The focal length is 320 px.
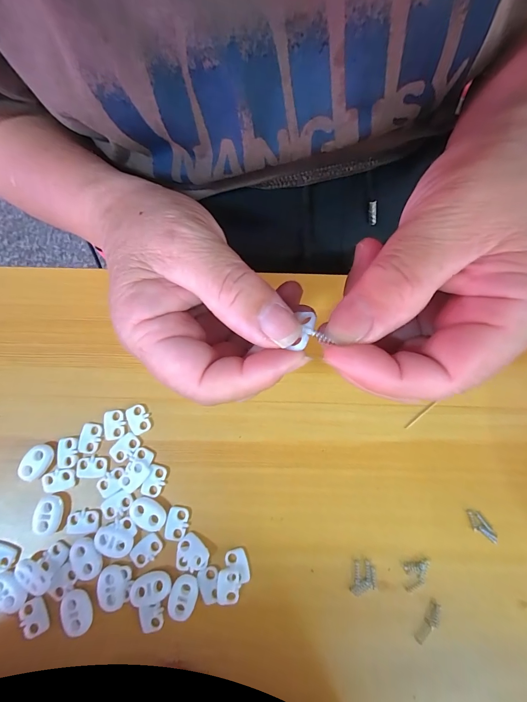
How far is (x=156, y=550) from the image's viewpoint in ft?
0.619

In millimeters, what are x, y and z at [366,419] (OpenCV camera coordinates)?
(67, 45, 209)

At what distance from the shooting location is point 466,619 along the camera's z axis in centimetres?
18.3

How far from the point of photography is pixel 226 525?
194mm

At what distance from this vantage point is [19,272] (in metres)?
0.225

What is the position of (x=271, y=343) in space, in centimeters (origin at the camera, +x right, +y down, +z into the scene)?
(0.3, -0.3, 11.9)

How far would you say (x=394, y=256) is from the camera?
107mm

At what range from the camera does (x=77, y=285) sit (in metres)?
0.225

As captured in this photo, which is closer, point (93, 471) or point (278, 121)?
point (278, 121)

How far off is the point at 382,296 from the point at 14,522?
0.238 meters

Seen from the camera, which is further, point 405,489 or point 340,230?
point 340,230

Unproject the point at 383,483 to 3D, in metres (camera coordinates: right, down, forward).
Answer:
(0.075, 0.082, 0.200)

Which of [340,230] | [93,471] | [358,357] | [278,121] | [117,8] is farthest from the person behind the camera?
[340,230]

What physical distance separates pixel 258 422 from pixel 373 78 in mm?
198

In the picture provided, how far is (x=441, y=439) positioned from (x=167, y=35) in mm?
258

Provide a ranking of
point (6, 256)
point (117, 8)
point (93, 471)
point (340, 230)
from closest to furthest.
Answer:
point (117, 8), point (93, 471), point (340, 230), point (6, 256)

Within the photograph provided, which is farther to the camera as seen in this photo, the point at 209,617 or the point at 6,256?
the point at 6,256

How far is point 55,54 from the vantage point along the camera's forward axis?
0.476ft

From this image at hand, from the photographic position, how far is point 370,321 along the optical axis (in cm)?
11.2

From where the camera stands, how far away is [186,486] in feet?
0.651

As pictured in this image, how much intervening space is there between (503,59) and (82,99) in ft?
0.779

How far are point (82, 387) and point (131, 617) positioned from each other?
0.137 meters

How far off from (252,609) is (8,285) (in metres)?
0.263
